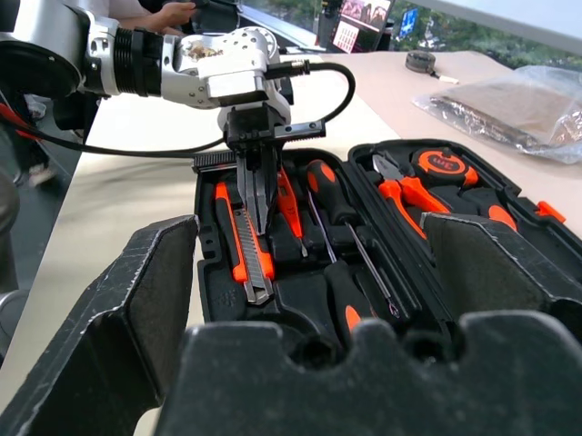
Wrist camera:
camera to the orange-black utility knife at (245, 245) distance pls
The depth is 0.266 m.
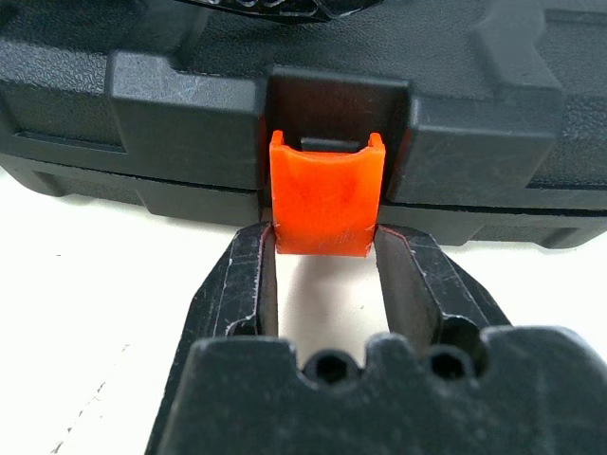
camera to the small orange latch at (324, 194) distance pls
The depth is 0.099 m.
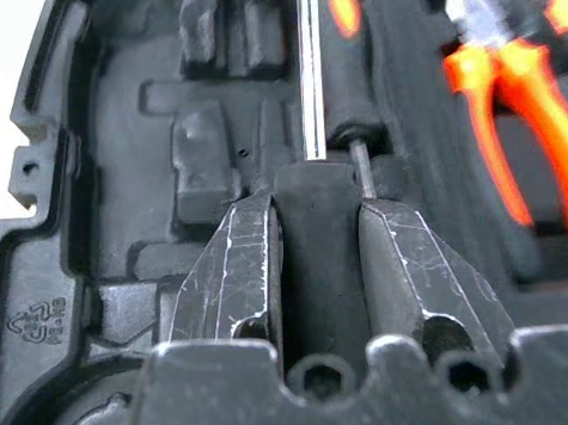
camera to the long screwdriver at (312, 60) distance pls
The depth is 0.110 m.
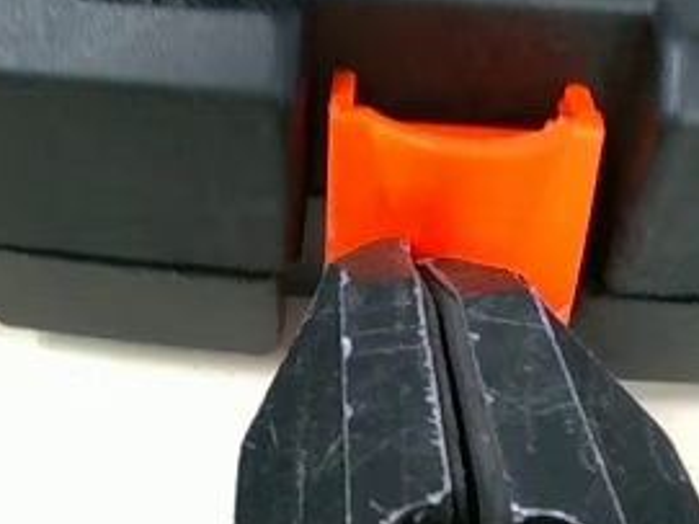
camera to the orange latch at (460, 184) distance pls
The depth is 0.096 m.
